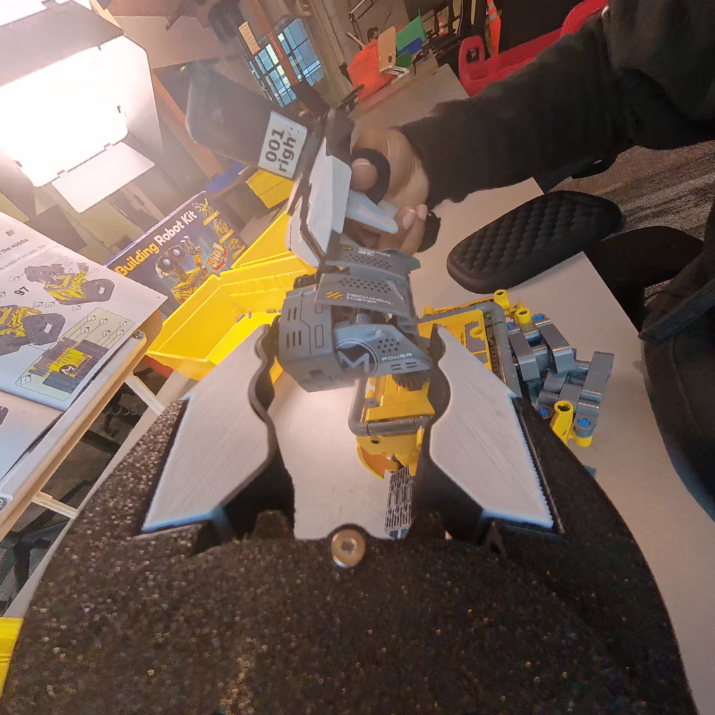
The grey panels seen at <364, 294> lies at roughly 5.0 inches from the camera.
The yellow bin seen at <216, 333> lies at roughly 25.1 inches from the camera.
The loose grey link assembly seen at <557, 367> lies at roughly 6.1 inches from the camera.
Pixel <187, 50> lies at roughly 159.9 inches from the camera.
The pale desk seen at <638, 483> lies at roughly 7.4 inches from the camera.
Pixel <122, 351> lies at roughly 13.0 inches from the camera.
